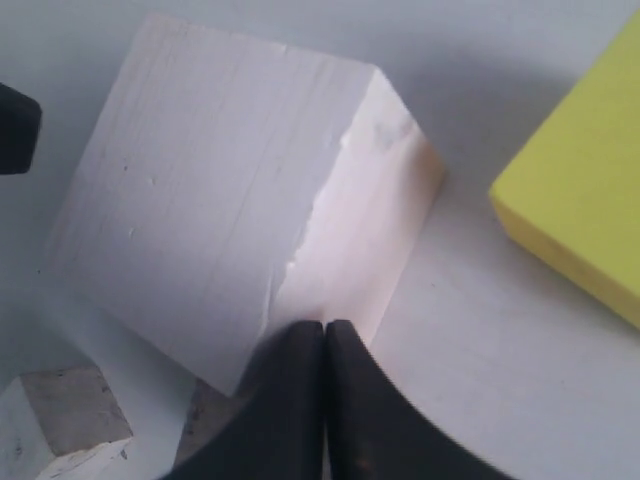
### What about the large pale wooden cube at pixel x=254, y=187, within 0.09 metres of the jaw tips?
yes

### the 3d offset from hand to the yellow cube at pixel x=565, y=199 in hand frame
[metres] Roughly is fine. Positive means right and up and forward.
[0.05, 0.04, 0.00]

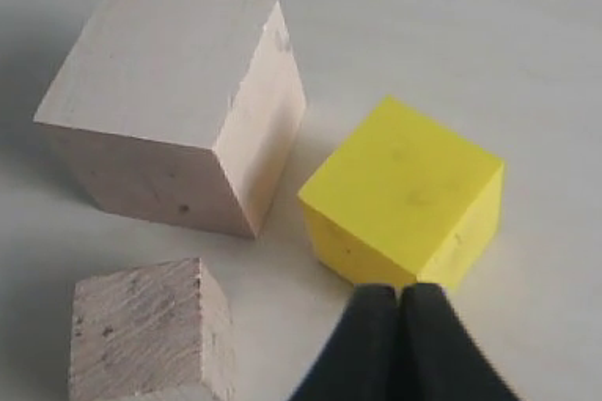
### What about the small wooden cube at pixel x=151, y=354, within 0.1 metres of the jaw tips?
no

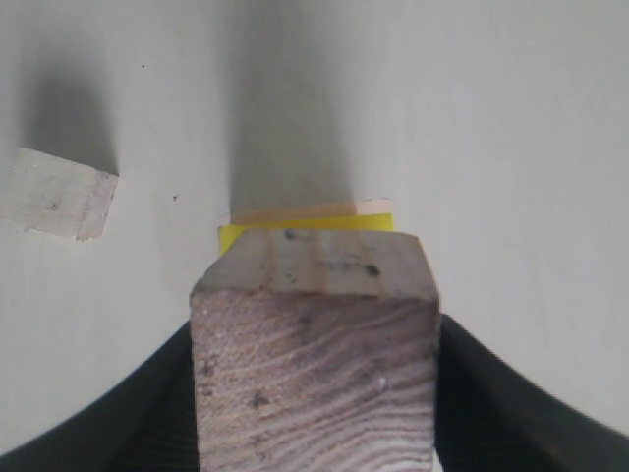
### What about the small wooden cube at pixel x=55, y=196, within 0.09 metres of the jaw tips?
no

